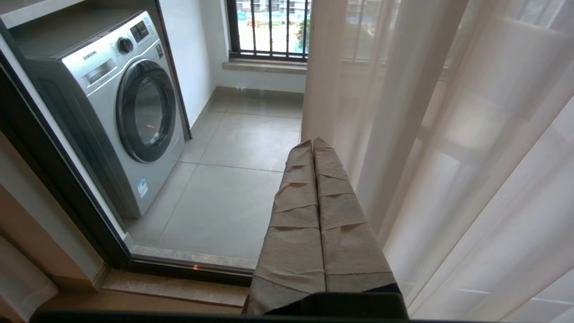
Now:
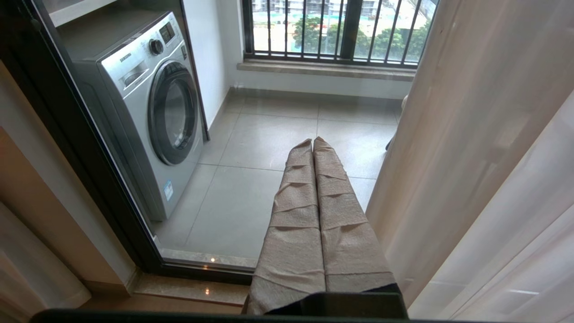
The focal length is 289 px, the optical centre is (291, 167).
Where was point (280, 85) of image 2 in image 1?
[266, 85]
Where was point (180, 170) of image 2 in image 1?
[155, 168]
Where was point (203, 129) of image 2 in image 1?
[185, 128]
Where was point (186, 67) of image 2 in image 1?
[161, 66]
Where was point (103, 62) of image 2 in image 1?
[64, 59]
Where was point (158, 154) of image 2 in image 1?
[128, 151]
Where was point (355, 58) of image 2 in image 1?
[341, 58]
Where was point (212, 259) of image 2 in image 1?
[183, 256]
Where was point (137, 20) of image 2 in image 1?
[109, 18]
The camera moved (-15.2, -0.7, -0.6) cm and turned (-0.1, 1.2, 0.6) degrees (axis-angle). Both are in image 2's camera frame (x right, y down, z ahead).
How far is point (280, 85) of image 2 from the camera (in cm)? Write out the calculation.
Match in image 1: (266, 85)
Lens distortion: small
Without the rotation = (266, 85) rotated by (0.1, -1.2, -0.6) degrees = (259, 85)
Parallax in x = 259 - 280 = -21 px
Pixels from centre = 259 - 291 = -32 px
Depth = (focal length * move right - pixels from centre * move ahead) / parallax = (289 * (-15.2) - (-32) * (-0.6)) / (-21) = (-4392.8 - 19.2) / (-21) = -4412 / (-21) = 210.1 cm
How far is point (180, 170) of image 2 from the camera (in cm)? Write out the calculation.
Match in image 1: (155, 168)
Lens distortion: small
Without the rotation = (155, 168) rotated by (0.1, -1.2, -0.6) degrees = (148, 169)
Parallax in x = 148 - 180 = -32 px
Pixels from centre = 148 - 291 = -143 px
Depth = (focal length * move right - pixels from centre * move ahead) / parallax = (289 * (-15.2) - (-143) * (-0.6)) / (-32) = (-4392.8 - 85.8) / (-32) = -4478.6 / (-32) = 140.0 cm
